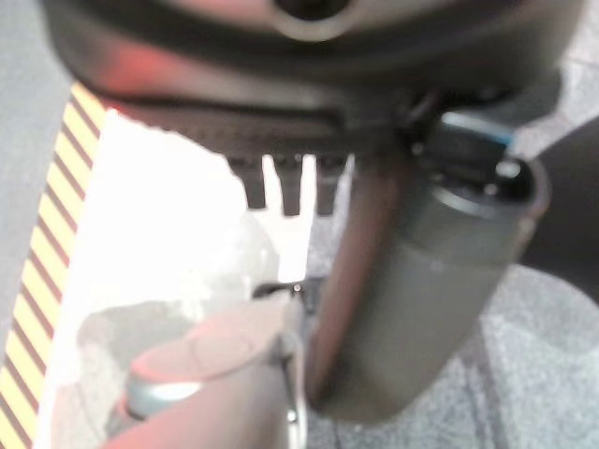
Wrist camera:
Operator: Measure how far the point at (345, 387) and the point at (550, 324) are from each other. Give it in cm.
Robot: 61.0 cm
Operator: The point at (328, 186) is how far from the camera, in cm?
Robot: 16.4 cm
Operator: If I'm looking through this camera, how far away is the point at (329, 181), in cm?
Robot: 14.9 cm
